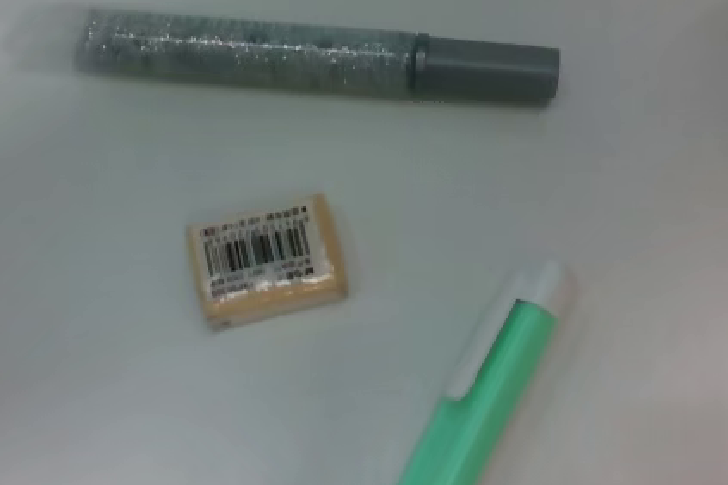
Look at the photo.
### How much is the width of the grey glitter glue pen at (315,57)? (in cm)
Approximately 1.6 cm.

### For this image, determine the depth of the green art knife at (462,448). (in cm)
Approximately 20.3 cm.

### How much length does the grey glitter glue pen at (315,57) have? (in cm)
Approximately 13.1 cm.

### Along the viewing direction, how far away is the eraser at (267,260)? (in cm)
Approximately 22.0 cm.

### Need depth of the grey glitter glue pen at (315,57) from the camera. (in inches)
Approximately 9.4 in.

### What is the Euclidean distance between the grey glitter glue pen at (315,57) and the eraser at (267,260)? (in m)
Approximately 0.050 m.

